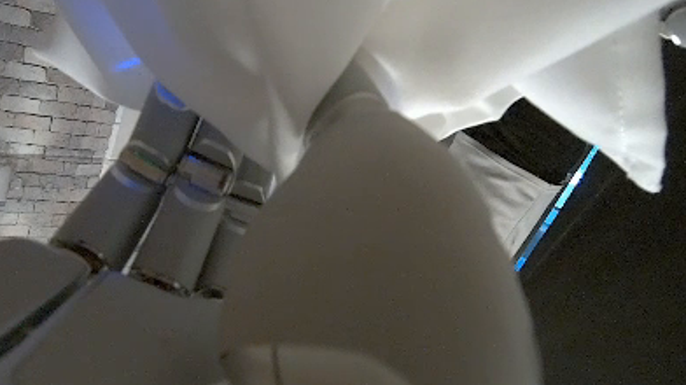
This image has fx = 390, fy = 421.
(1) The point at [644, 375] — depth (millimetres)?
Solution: 1473 mm
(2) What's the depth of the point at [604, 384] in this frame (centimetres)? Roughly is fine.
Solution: 151 cm
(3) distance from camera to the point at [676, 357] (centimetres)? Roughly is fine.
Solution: 145 cm
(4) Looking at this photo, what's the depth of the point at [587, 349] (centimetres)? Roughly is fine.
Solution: 155 cm
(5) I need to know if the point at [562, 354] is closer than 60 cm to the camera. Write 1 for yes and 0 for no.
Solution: 0
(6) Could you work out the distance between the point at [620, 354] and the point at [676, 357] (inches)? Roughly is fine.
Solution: 6 in
